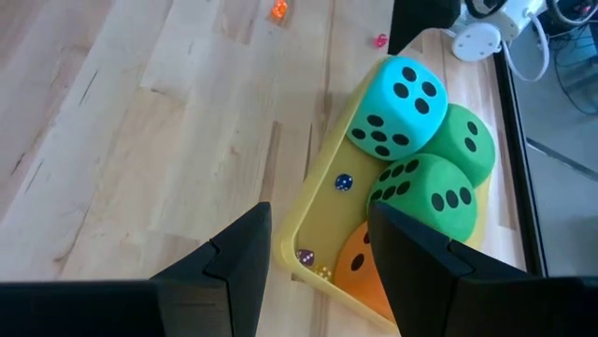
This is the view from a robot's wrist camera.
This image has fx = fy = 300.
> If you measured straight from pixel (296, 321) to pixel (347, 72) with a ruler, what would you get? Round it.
about 29 cm
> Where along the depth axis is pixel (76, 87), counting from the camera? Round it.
about 25 cm
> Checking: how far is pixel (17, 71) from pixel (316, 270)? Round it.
about 30 cm
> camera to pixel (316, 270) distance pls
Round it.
about 29 cm
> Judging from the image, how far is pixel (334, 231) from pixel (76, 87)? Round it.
about 27 cm
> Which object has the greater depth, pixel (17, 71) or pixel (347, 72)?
pixel (347, 72)
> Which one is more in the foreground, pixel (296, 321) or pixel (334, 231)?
pixel (296, 321)
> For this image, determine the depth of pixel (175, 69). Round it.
about 30 cm
